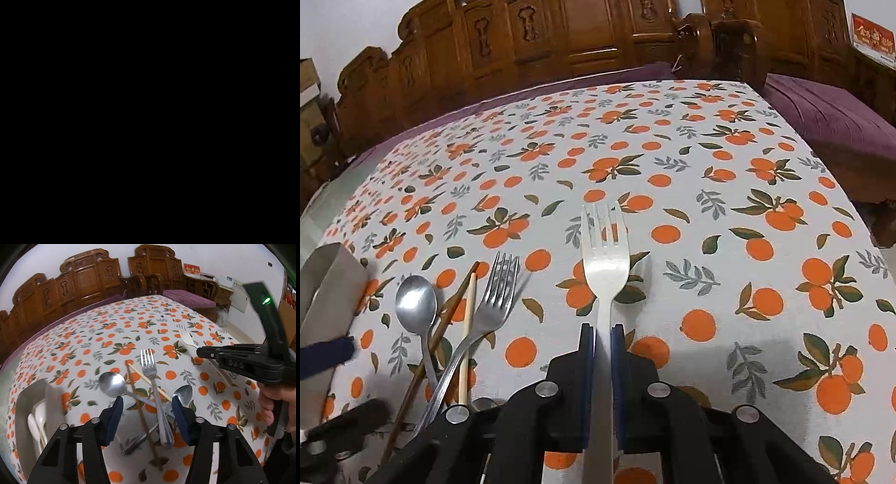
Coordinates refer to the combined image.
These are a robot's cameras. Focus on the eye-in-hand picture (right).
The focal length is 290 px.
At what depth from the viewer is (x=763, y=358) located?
13.3 cm

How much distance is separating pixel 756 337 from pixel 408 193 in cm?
45.5

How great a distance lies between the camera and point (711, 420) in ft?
0.215

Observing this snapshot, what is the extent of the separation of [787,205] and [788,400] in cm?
16.5

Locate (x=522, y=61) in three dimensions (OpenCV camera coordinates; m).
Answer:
(-0.319, -0.776, 1.016)

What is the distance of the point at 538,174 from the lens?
0.995 feet

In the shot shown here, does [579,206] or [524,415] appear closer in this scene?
[524,415]

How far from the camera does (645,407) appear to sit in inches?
2.83

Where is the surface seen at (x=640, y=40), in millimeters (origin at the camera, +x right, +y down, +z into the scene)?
(161, -791, 906)

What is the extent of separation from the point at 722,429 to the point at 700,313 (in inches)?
4.08

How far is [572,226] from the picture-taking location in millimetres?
234

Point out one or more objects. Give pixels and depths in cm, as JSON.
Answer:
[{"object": "white fork", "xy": [603, 267], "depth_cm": 15.2}]

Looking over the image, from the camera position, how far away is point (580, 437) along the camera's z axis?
62 mm

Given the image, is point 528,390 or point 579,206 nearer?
point 528,390

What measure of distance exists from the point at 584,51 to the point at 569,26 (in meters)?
0.137

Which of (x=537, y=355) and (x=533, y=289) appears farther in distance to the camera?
(x=533, y=289)

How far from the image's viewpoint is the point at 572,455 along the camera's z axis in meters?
0.117

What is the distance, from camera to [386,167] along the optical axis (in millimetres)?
508
